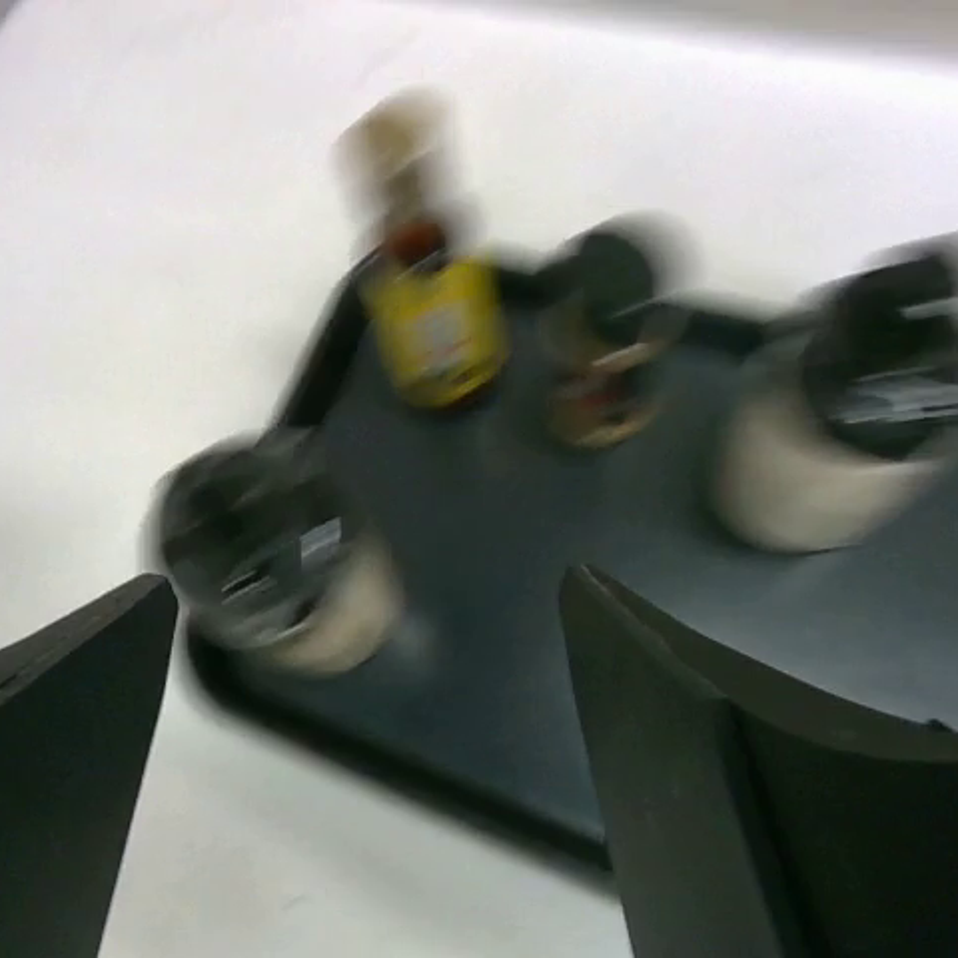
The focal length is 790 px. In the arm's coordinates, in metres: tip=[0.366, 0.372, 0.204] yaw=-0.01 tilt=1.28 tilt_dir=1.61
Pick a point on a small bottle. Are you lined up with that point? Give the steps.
Small bottle: pixel (432, 300)
Going straight down, the gripper lands at: (466, 711)
Offset right in the image: about 0.002 m
Offset up in the image: about 0.139 m
Image right, in the arm's axes = (cos(yaw), sin(yaw)) = (cos(-0.01), sin(-0.01)) = (1.000, -0.010)
Image up, in the arm's axes = (-sin(yaw), cos(yaw)) = (0.010, 1.000)
Move = offset right * image right + offset up * image up = 0.002 * (1.000, -0.010) + 0.139 * (0.010, 1.000) = (0.003, 0.139) m
Target = tip + move = (0.366, 0.372) + (0.003, 0.139) = (0.369, 0.511) m
Distance to move = sqrt(0.003^2 + 0.139^2) = 0.139 m
Lined up (within 0.02 m)? 0.139 >= 0.02, so no
